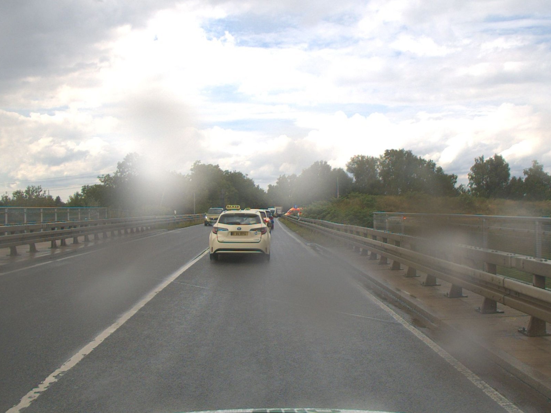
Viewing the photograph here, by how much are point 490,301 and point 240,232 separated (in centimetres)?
842

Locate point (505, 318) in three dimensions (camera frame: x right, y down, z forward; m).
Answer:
(2.95, 1.38, 7.21)

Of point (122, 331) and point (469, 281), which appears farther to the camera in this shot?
point (469, 281)

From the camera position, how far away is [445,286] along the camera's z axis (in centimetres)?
1022

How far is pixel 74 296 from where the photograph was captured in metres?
9.29

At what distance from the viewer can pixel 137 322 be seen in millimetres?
7278

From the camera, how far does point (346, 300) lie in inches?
367

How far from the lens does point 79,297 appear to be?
925 centimetres

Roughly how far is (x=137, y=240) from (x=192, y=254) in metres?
8.32

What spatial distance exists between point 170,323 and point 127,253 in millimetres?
11442

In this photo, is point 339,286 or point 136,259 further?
point 136,259

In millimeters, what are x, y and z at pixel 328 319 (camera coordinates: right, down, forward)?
(722, 1483, 7641)

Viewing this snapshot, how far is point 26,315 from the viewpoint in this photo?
7572 millimetres

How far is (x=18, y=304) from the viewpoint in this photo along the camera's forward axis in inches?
336

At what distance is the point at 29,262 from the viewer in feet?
47.6

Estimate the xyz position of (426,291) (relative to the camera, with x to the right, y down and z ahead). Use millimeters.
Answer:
(2626, 1402, 9698)

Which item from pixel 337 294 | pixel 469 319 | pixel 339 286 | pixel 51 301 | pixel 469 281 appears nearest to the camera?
pixel 469 319

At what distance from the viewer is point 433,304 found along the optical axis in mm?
8463

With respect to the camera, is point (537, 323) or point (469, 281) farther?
point (469, 281)

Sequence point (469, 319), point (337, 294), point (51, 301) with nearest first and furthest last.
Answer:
point (469, 319) → point (51, 301) → point (337, 294)

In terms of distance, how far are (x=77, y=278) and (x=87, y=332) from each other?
17.7ft

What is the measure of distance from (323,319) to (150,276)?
5632 millimetres

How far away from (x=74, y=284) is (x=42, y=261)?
494cm
